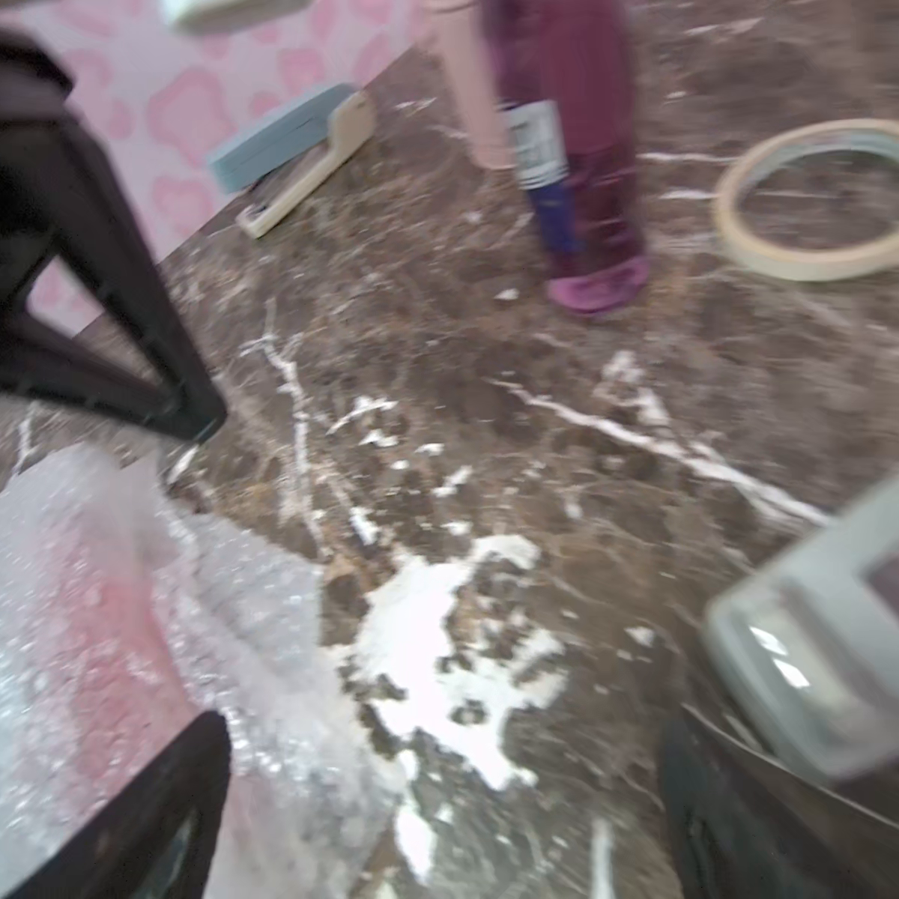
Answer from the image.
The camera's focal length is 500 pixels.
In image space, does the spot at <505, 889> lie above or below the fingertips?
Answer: below
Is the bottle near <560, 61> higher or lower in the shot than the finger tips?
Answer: higher
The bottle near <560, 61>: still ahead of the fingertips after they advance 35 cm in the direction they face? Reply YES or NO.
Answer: NO
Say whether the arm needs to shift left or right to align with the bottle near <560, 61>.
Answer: right
